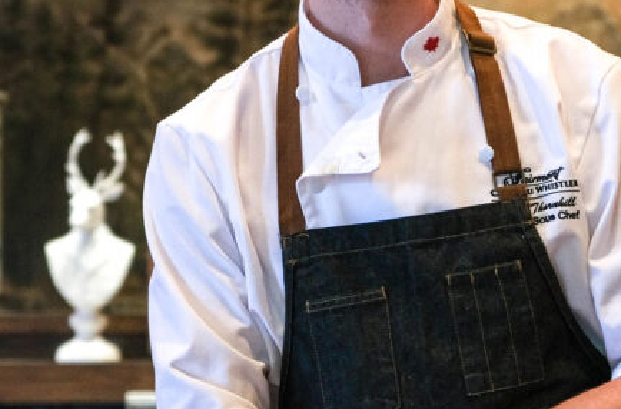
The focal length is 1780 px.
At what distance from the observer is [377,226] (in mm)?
1752

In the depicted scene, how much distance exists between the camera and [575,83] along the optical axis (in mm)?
1773

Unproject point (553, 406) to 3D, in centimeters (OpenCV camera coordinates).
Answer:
(23, 19, 171)

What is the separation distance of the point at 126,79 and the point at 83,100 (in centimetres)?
16

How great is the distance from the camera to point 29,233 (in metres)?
5.64

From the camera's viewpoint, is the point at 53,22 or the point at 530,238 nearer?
the point at 530,238

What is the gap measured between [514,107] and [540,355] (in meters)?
0.26

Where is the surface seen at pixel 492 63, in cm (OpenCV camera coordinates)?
(19, -14, 182)

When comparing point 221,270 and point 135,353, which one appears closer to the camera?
point 221,270

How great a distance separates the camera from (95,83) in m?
5.74

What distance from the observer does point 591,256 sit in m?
1.73

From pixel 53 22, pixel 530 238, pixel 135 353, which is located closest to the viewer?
pixel 530 238

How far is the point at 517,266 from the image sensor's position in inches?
67.7

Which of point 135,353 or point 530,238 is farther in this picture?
point 135,353

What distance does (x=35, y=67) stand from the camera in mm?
5755

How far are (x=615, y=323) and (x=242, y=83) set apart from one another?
0.47 meters

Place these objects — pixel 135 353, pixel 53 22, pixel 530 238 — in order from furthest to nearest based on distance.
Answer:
1. pixel 53 22
2. pixel 135 353
3. pixel 530 238

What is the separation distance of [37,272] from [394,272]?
401cm

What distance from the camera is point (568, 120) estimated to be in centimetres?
176

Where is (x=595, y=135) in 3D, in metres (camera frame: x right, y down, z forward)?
(0.28, -0.07, 1.75)

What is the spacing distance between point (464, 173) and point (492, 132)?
0.05m

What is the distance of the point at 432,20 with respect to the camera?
1.85 metres

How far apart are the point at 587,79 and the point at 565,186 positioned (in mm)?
114
